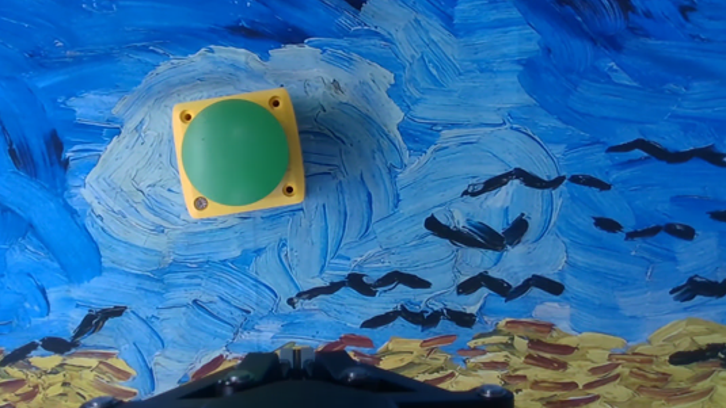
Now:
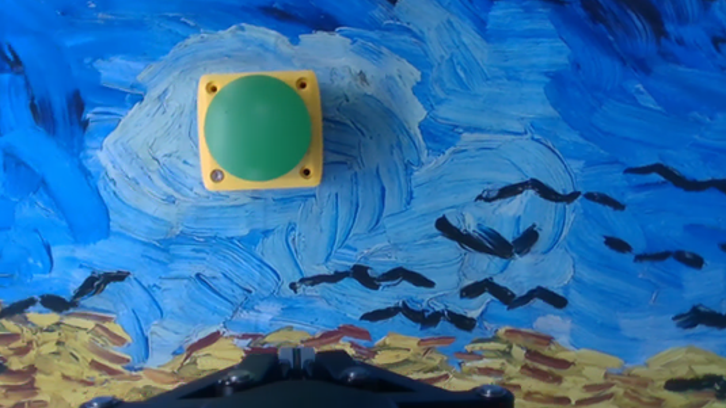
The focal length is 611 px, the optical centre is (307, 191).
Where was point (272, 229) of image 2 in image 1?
[263, 247]
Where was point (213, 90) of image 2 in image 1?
[188, 118]
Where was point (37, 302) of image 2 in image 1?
[38, 346]
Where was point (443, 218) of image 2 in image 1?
[431, 218]
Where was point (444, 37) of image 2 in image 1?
[413, 36]
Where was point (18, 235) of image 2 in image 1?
[11, 281]
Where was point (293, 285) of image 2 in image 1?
[291, 300]
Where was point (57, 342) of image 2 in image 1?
[63, 383]
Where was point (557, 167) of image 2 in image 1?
[538, 154]
